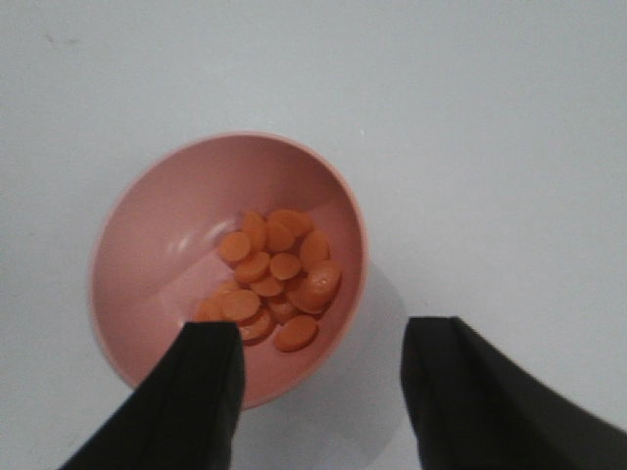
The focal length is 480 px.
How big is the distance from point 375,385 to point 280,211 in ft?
0.371

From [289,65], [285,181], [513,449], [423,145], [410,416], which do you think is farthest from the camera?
[289,65]

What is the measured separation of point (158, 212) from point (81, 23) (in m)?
0.217

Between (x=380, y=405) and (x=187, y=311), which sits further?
(x=187, y=311)

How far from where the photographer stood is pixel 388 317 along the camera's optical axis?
0.274 m

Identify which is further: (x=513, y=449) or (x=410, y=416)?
(x=410, y=416)

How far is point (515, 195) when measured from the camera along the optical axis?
0.291m

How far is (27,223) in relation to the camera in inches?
13.08

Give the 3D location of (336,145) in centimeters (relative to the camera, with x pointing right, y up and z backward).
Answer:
(1.3, 5.3, -31.9)

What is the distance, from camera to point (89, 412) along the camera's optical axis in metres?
0.281

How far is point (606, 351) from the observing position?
0.835 ft

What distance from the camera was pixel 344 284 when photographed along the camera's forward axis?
0.258 metres

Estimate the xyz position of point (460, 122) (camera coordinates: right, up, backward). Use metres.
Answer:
(0.094, 0.066, -0.314)

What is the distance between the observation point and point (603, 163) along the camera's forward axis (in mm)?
291

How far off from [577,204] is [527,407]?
9.73 inches

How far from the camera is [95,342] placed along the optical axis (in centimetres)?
29.6

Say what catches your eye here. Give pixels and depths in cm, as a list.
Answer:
- ham [275,279]: 27.5 cm

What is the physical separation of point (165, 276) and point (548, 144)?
24.9 cm
